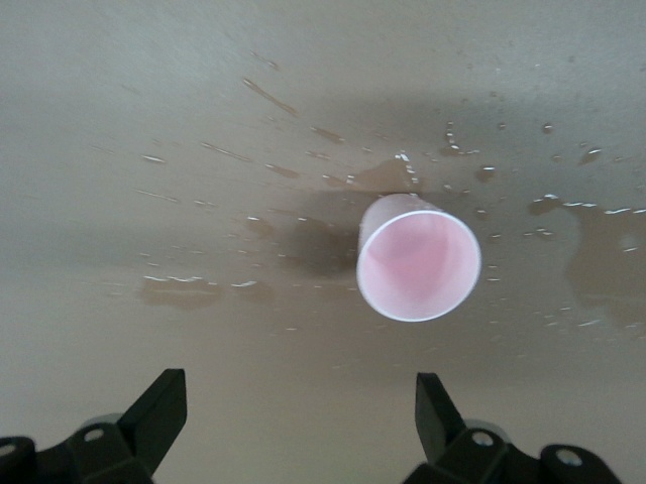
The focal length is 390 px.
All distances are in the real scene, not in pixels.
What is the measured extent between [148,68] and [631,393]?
0.540 meters

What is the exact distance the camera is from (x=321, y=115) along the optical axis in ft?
0.949

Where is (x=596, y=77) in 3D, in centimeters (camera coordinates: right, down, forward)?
(19.8, -12.4, 28.5)

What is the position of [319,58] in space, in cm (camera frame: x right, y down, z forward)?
(-0.5, -13.2, 27.4)

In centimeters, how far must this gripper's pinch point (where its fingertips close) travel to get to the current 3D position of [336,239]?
17.9

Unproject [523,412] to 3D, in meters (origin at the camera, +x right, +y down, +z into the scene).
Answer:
(0.209, 0.177, 0.411)

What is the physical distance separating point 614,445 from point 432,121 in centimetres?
42.1

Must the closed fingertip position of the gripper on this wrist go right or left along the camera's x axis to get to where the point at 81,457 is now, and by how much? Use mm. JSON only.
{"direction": "left", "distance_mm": 50}

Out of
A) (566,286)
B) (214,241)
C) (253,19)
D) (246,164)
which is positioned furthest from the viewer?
(566,286)

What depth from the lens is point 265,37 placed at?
26.8cm

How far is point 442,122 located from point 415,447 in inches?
13.37

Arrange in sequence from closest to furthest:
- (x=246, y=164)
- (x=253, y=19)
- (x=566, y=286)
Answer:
(x=253, y=19), (x=246, y=164), (x=566, y=286)

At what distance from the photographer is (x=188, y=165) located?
0.300 meters

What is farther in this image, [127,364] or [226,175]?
[127,364]

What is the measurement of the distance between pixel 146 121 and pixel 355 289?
214 millimetres

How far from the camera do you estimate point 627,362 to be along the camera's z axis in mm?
389

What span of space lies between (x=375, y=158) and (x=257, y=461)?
34.6cm

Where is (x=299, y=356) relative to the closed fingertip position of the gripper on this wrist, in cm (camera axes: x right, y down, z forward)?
(-1.5, 4.3, 20.9)

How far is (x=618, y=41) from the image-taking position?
0.906 ft

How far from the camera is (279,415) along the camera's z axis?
401 millimetres

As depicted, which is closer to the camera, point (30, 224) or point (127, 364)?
point (30, 224)

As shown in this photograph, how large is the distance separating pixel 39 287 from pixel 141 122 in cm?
17.7

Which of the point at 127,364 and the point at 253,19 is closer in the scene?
the point at 253,19

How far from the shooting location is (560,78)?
0.284 m

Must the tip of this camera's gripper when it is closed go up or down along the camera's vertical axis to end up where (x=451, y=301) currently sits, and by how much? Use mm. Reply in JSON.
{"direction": "up", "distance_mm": 25}

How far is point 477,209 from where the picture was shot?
1.056ft

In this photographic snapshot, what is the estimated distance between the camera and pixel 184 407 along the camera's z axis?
5.81 inches
